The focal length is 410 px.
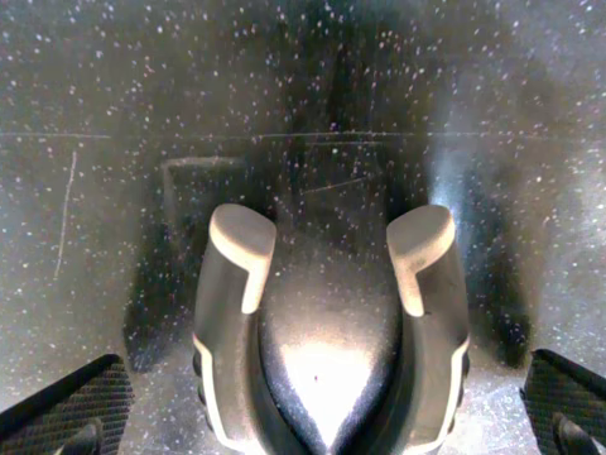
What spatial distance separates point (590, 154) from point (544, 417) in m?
0.055

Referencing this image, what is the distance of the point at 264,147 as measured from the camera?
0.262 ft

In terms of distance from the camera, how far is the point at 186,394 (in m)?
0.104

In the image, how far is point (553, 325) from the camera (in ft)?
0.304

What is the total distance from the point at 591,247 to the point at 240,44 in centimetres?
8.3

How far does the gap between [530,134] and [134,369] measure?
0.104 m

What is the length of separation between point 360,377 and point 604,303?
0.059m

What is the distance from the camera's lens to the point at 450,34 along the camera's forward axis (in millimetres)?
72

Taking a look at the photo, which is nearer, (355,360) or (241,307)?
(241,307)

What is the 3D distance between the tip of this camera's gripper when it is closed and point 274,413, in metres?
0.014

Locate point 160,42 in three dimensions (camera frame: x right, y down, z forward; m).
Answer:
(-0.026, -0.034, 0.075)

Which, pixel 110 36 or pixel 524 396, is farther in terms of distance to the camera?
pixel 524 396

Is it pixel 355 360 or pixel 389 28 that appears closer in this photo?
pixel 389 28

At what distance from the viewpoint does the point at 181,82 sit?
0.255 feet

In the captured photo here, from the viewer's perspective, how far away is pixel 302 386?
0.101 meters

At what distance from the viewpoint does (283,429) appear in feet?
0.326

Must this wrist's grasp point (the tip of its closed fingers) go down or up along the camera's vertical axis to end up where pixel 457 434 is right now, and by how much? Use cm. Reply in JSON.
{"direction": "down", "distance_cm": 1.8}

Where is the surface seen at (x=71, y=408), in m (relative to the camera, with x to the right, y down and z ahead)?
(-0.046, 0.036, 0.082)

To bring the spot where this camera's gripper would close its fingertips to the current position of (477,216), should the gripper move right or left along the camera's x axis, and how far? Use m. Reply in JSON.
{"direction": "right", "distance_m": 0.033}

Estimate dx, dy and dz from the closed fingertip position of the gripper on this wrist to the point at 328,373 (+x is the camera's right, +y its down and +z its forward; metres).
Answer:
(0.003, 0.000, 0.003)

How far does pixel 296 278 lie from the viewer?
0.297ft

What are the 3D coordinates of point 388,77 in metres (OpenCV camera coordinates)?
(0.016, -0.027, 0.074)

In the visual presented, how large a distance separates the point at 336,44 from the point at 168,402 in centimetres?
9.3

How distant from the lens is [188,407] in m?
0.106
